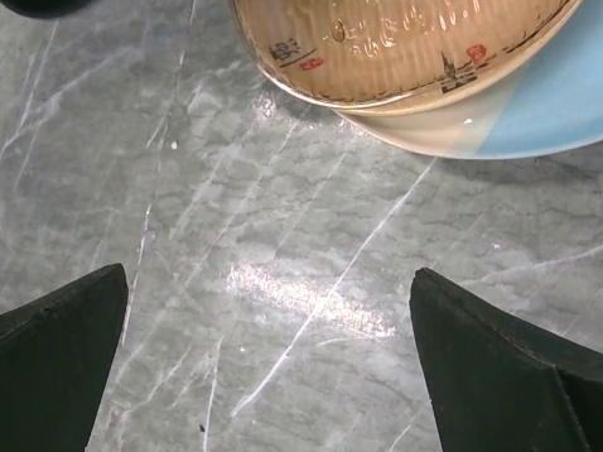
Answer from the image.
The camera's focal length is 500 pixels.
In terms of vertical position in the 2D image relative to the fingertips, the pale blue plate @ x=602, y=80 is further up.
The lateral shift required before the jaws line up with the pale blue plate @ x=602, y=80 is 12 centimetres to the right.
